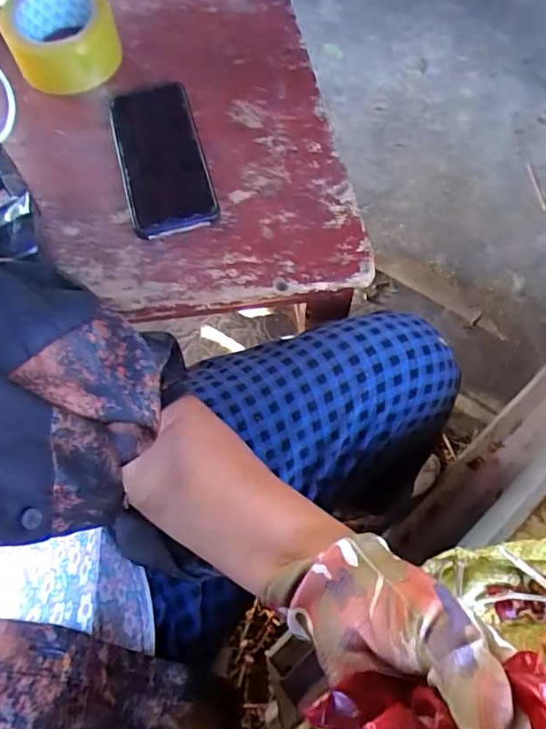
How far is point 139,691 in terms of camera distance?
12.88 inches

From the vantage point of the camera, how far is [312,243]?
490mm

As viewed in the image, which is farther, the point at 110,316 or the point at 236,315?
the point at 236,315

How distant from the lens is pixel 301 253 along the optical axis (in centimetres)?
48.2

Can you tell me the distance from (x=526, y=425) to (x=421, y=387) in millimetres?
233

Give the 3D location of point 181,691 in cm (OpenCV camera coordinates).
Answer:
(-5.9, 20.9, 35.3)

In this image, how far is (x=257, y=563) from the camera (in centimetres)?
28.8

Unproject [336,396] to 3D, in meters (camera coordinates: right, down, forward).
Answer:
(0.048, 0.024, 0.416)

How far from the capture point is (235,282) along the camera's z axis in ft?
1.559

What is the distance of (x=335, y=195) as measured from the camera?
51.0cm

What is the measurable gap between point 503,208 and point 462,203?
8.4 centimetres

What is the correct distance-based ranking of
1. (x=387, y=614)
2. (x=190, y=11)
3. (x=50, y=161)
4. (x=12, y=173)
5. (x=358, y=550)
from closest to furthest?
(x=387, y=614) → (x=358, y=550) → (x=12, y=173) → (x=50, y=161) → (x=190, y=11)

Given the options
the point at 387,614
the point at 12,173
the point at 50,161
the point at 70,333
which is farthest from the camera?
the point at 50,161

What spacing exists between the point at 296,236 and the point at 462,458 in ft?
1.103

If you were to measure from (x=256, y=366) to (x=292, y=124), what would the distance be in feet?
0.845

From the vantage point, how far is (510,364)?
38.23 inches

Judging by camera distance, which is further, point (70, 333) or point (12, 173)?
point (12, 173)

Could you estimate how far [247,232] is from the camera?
19.28 inches

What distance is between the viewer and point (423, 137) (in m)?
1.282

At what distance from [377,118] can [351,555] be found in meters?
1.268

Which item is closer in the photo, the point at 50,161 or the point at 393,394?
the point at 393,394

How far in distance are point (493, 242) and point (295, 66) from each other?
26.69 inches

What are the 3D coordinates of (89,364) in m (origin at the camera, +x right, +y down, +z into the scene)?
(-0.100, 0.000, 0.299)
